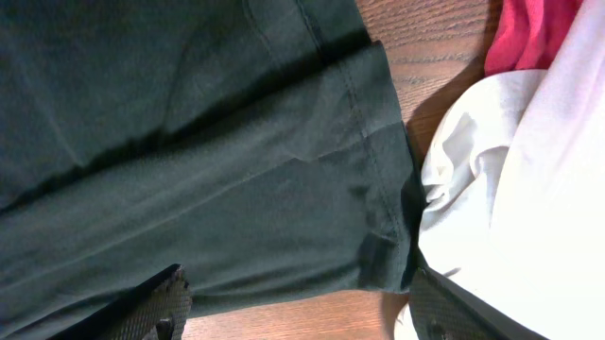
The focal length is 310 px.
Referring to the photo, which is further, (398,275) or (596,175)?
(398,275)

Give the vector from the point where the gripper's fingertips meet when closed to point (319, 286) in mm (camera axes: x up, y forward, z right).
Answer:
(-57, 143, 16)

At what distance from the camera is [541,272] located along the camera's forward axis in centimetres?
16.4

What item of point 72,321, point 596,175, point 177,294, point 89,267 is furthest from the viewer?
point 72,321

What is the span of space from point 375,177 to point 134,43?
0.538 feet

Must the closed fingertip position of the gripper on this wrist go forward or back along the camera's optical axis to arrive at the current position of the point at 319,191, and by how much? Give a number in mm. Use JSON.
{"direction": "forward", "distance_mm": 108}

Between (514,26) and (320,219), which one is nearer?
(514,26)

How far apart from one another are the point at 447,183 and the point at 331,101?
0.081 m

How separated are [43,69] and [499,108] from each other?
0.869ft

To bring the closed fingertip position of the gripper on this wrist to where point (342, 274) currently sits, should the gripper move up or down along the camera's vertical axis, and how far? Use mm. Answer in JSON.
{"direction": "down", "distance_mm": 45}

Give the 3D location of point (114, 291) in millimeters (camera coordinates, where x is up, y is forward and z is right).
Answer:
(-102, 254, -154)

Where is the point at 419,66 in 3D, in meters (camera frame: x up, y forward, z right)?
(0.055, 0.165, 0.064)

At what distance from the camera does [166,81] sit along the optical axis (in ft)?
0.597

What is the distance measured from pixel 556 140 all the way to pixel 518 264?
0.066 meters

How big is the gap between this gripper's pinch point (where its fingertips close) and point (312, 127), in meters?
0.102

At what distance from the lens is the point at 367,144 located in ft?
0.606

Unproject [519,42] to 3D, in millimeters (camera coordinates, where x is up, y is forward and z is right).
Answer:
(61, 147, 106)

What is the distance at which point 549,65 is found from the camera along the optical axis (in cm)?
14.5

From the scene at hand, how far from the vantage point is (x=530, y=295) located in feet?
0.560

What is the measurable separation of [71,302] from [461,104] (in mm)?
337

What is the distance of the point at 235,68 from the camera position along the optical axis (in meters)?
0.175

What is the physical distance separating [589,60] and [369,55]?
92 mm

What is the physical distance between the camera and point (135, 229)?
0.750ft

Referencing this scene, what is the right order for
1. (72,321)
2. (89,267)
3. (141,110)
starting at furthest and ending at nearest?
(72,321) > (89,267) > (141,110)

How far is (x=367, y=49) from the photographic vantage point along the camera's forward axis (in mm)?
163

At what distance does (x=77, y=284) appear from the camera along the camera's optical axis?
25.4 centimetres

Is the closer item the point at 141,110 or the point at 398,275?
the point at 141,110
